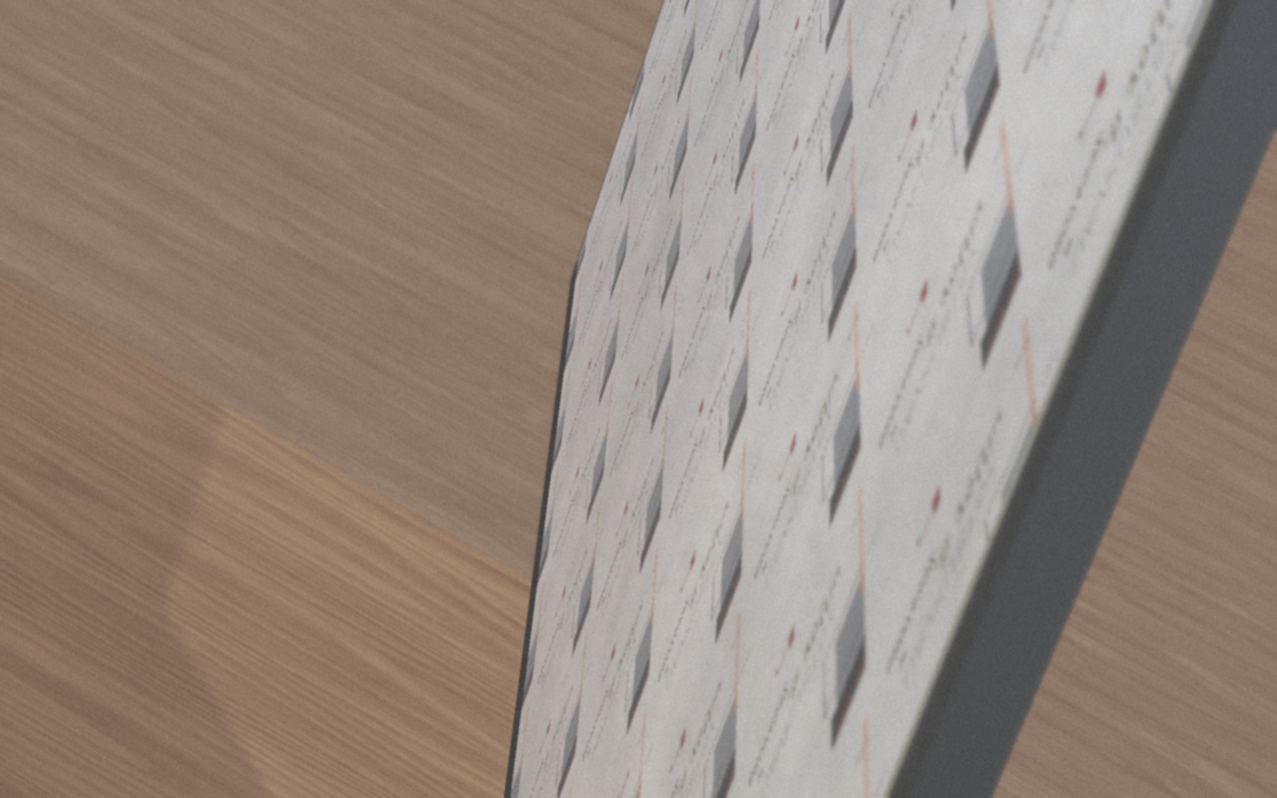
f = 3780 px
Has the spot at 543,673 got more than 1.3m of space between it and the camera? Yes or no? -> no
Need the closer of the spot at 235,304 and the spot at 703,71 to the camera. -> the spot at 703,71
what's the gap in depth from the spot at 1076,578 to the spot at 603,244
In m, please. -> 0.557m
